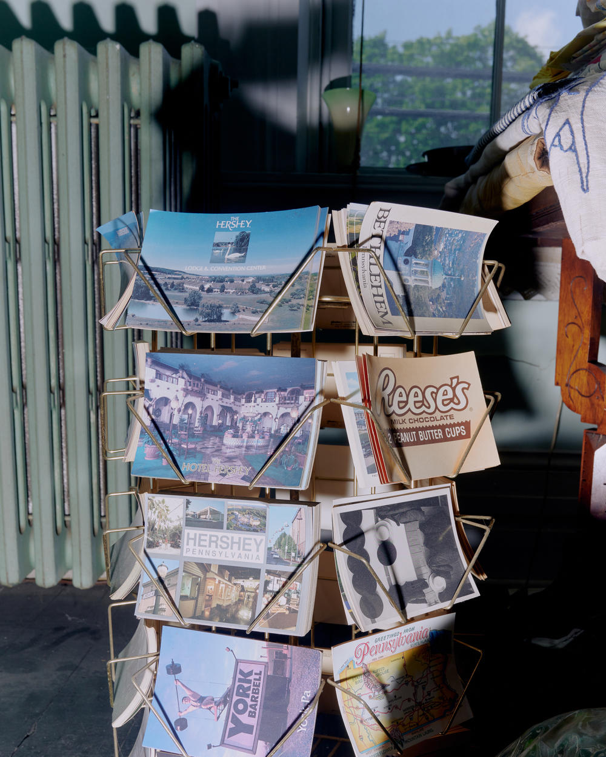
Please identify which of the wire postcard holder seen at 278,297 and the vertical radiator fin seen at 39,306 is nearest the camera.
A. the vertical radiator fin B. the wire postcard holder
B
At what distance from the camera does the green glass lamp shade appear?
A. 1170 mm B. 2247 mm C. 4315 mm
A
The green glass lamp shade vs the vertical radiator fin seen at 39,306: which is larger in real life?
A. the green glass lamp shade B. the vertical radiator fin
B
